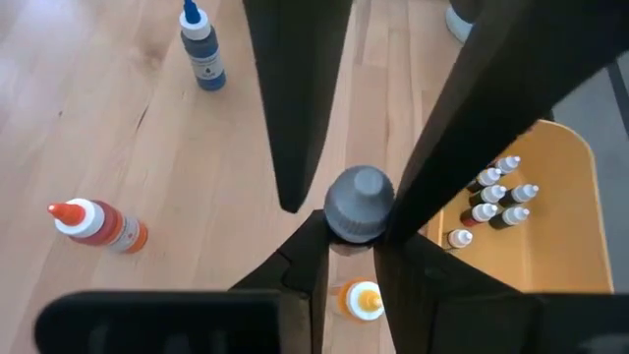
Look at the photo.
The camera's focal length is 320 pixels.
How far off is the grey cap @ [359, 203] from the orange-capped bottle @ [94, 225]? Give it in cm. Number only.
24.0
The orange-capped bottle @ [94, 225] is how far from the camera? Give it in cm. Number only.
23.7
How much farther than the yellow-orange bin @ [555, 247] is the spot at [44, 62] from the camera? Give it in cm. Number only.
5.3
